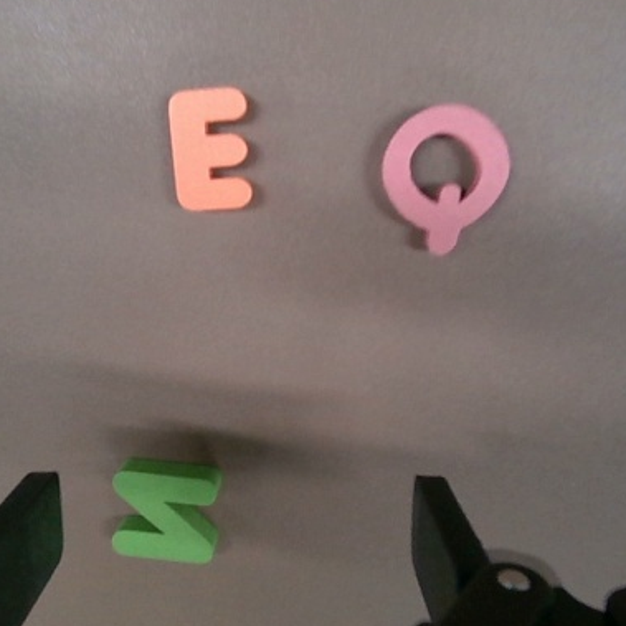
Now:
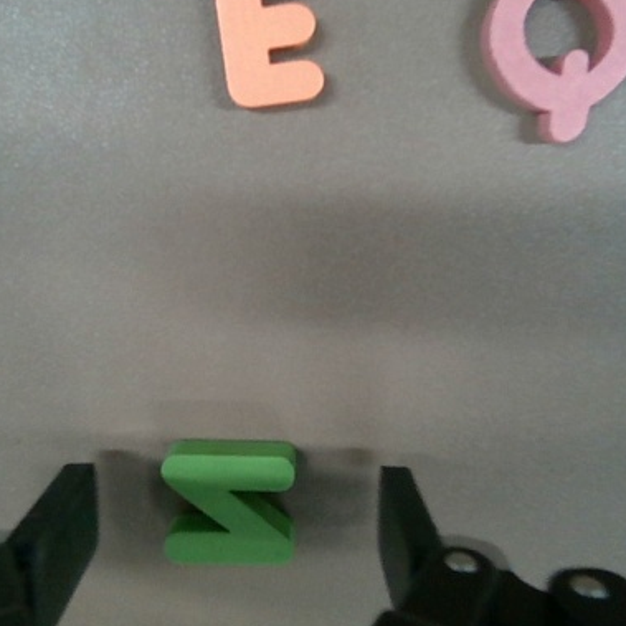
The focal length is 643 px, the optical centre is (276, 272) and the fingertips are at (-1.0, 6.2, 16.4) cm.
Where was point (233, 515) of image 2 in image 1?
[167, 521]
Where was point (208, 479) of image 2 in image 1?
[149, 492]
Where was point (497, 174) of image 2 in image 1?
[389, 271]
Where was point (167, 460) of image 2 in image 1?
[117, 474]
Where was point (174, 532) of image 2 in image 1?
[121, 530]
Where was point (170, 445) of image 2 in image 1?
[121, 461]
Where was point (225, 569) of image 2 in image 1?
[160, 562]
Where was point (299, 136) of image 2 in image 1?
[234, 231]
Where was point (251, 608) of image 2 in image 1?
[182, 594]
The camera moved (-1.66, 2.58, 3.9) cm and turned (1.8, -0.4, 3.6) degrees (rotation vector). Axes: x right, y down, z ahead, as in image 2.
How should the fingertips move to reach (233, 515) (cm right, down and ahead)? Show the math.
In image 1: (167, 521)
Lens distortion: small
With the camera's turn undone = (167, 521) rotated by (-1.8, 0.4, -3.6) degrees = (187, 551)
Parallax in x = 187 - 233 = -46 px
Pixels from centre = 187 - 276 = -89 px
Depth = (focal length · move right - pixels from centre · move ahead) / parallax = (643 · (-1.66) - (-89) · 3.9) / (-46) = (-1067.38 - (-347.1)) / (-46) = -720.28 / (-46) = 15.7 cm
Right of the camera = (x - centre x) · depth / focal length = (233 - 276) · 15.7 / 643 = -1.0 cm
Down from the camera = (y - centre y) · depth / focal length = (515 - 272) · 15.7 / 643 = 5.9 cm
Offset = (right, down, depth) - fingertips = (-1.0, 5.9, 15.7) - (-1.0, 6.2, 16.4) = (0.0, -0.3, -0.7) cm
Would the fingertips close on that exact spot? yes
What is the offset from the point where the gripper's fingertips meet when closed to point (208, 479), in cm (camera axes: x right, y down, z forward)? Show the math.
In image 1: (149, 492)
Lens distortion: small
With the camera's turn undone = (149, 492) rotated by (-1.8, 0.4, -3.6) degrees = (167, 522)
Parallax in y = 522 - 479 = 43 px
Pixels from centre = 522 - 272 = 250 px
Depth = (focal length · move down - pixels from centre · move ahead) / parallax = (643 · 2.58 - 250 · 3.9) / 43 = (1658.94 - 975) / 43 = 683.94 / 43 = 15.9 cm
Right of the camera = (x - centre x) · depth / focal length = (208 - 276) · 15.9 / 643 = -1.7 cm
Down from the camera = (y - centre y) · depth / focal length = (479 - 272) · 15.9 / 643 = 5.1 cm
Offset = (right, down, depth) - fingertips = (-1.7, 5.1, 15.9) - (-1.0, 6.2, 16.4) = (-0.7, -1.1, -0.5) cm
Would the fingertips close on that exact spot? maybe
